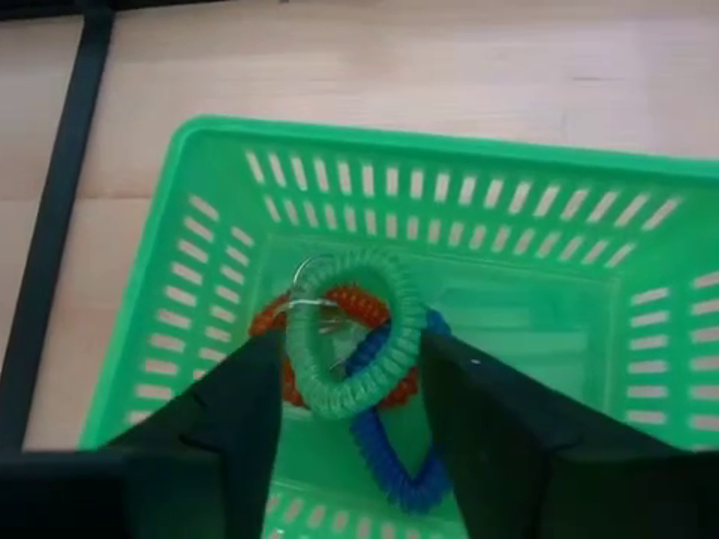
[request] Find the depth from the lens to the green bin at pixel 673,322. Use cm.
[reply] 14.3cm
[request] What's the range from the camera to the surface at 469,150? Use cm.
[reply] 12.7cm
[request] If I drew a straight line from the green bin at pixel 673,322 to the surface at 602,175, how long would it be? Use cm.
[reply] 4.9cm
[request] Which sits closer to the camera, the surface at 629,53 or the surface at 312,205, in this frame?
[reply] the surface at 312,205
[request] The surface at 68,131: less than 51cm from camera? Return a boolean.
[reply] true
